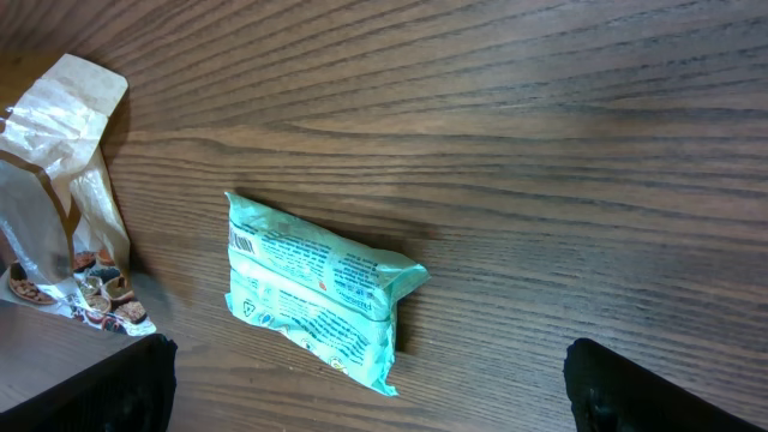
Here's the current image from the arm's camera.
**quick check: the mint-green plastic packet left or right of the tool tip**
Left

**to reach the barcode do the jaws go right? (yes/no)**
No

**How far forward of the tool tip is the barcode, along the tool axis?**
11.6 cm

